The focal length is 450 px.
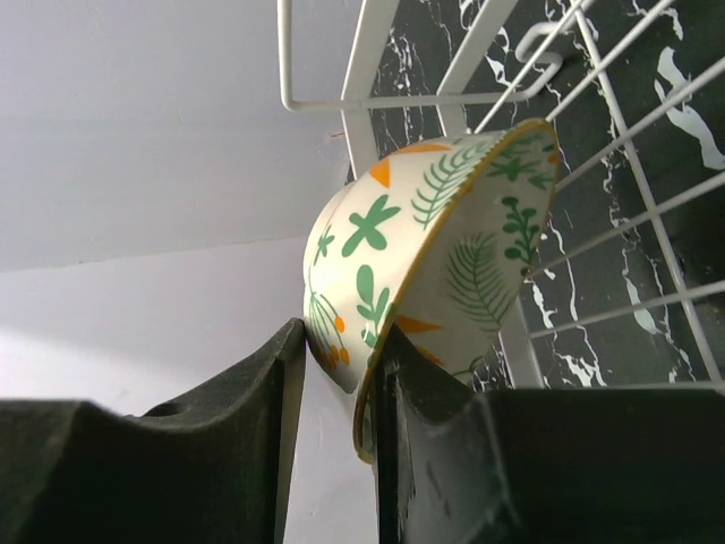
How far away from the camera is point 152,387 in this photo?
0.862 meters

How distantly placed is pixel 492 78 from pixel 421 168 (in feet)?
0.685

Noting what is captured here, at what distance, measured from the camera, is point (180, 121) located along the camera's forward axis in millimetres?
572

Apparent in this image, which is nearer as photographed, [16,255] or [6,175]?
[6,175]

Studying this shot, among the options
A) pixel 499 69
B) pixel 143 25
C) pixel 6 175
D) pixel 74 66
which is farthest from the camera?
pixel 6 175

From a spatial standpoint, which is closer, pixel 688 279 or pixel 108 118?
pixel 688 279

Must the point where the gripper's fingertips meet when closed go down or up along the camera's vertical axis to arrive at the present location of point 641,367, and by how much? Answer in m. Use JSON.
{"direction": "down", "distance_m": 0.025}

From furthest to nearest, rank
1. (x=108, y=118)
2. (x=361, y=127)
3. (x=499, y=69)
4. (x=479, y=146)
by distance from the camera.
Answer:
(x=108, y=118) > (x=499, y=69) > (x=361, y=127) > (x=479, y=146)

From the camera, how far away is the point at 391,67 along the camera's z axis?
45.9 centimetres

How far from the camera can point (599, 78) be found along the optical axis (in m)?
0.202

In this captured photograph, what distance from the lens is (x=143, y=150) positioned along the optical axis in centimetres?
61.1

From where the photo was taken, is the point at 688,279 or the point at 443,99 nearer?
the point at 688,279

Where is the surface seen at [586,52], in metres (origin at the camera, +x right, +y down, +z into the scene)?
(0.105, -0.105, 0.207)

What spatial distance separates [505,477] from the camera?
0.037 meters

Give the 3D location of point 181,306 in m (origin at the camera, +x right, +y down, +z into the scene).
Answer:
(-0.373, 0.062, 0.912)

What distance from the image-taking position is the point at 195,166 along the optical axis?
669mm

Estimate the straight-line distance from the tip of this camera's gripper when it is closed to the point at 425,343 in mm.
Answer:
44

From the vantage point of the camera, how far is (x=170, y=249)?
0.922m

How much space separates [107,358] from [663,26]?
95.9 centimetres

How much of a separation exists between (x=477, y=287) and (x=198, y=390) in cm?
12.4

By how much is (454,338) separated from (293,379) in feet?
0.271

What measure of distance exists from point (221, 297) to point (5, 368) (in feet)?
1.337

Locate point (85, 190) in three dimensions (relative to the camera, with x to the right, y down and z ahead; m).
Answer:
(-0.424, -0.130, 0.674)

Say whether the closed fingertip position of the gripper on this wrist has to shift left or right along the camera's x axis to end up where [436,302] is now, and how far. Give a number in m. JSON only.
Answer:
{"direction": "right", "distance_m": 0.037}

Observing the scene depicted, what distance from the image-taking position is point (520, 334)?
0.961 feet

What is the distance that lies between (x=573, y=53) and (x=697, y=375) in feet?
0.510

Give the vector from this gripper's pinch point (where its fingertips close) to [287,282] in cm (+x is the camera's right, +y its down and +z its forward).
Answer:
(-15.7, -0.2, 81.8)
